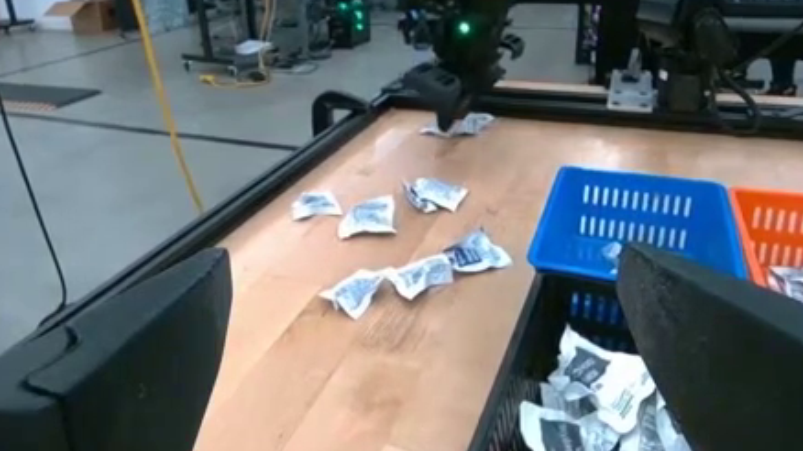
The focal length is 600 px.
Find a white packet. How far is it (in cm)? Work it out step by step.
Location: (371, 217)
Opposite edges: (344, 219), (393, 214)
Apparent span = √((393 - 344)² + (219 - 214)²) = 49 px
True span ≈ 4.4 cm
Distance = focal length × true span / apparent span = 600 × 4.4 / 49 = 53.9 cm
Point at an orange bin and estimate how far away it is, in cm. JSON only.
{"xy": [798, 228], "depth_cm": 41.3}
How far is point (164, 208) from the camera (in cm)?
211.3
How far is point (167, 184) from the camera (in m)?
2.29
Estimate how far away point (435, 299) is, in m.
0.42
